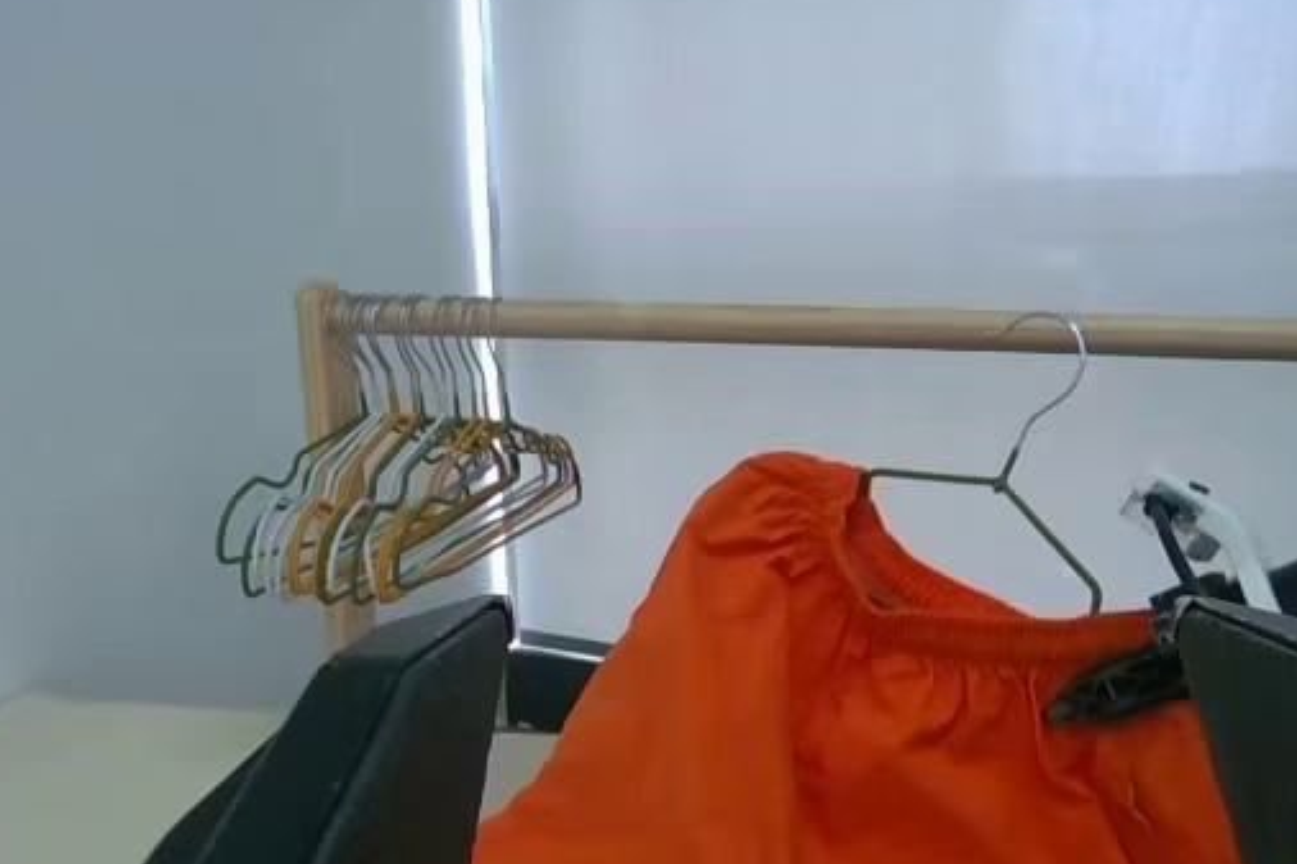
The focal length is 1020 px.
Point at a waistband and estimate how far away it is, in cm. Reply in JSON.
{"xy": [929, 614], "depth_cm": 45.3}
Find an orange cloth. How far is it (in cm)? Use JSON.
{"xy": [808, 860], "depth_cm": 45.0}
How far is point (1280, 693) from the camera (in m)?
0.086
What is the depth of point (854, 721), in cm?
45.8
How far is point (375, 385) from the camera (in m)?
0.772
